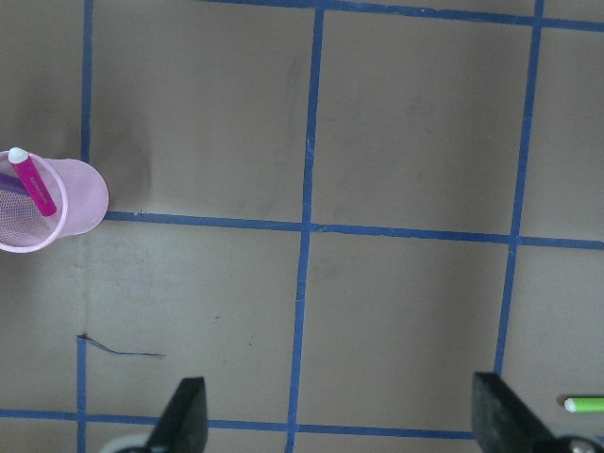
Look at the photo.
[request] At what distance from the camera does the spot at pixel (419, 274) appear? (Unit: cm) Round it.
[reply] Approximately 50 cm.
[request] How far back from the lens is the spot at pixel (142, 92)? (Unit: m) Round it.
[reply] 0.47 m.
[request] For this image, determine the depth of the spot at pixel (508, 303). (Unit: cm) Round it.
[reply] About 51 cm.
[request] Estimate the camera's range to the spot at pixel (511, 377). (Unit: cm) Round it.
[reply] I'd estimate 52 cm.
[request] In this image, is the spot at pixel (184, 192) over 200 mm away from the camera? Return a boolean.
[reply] True
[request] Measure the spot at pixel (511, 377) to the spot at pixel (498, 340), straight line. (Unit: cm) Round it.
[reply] Just about 5 cm.
